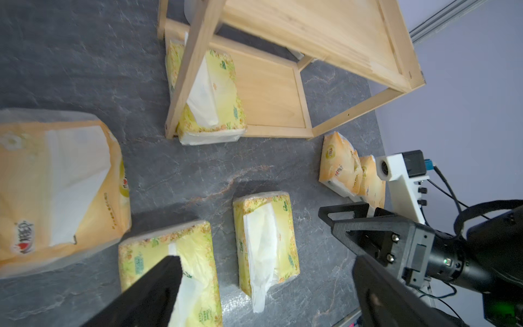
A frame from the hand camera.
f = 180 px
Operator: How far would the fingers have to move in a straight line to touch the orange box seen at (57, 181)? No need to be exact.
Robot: Approximately 9 inches
